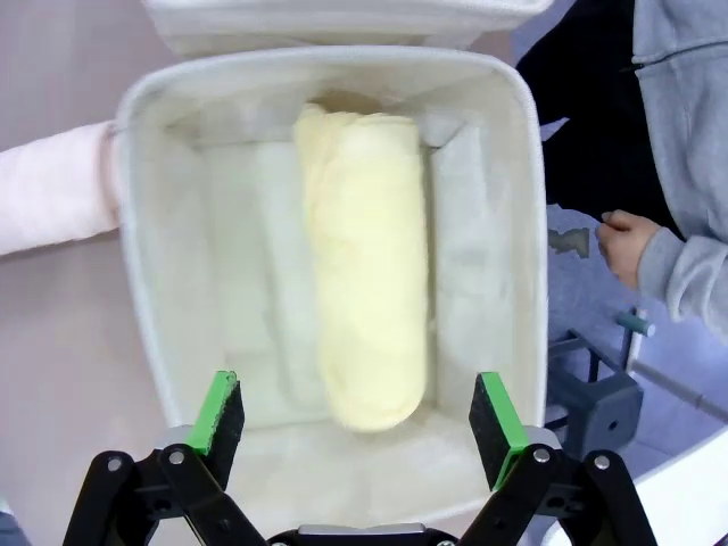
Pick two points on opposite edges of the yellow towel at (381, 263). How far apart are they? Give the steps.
Physical size ≈ 7.1 cm
Edge pixels: (314, 270), (428, 259)
Size in the image = √((428 - 314)² + (270 - 259)²) = 115 px
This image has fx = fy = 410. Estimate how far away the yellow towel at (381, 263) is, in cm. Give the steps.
Depth = focal length × physical size / size in the image = 410 × 7.1 / 115 = 25.3 cm
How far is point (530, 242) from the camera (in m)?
0.227
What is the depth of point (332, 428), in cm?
33.2
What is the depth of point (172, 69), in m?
0.160
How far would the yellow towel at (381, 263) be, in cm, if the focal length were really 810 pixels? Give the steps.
Depth = focal length × physical size / size in the image = 810 × 7.1 / 115 = 50.0 cm
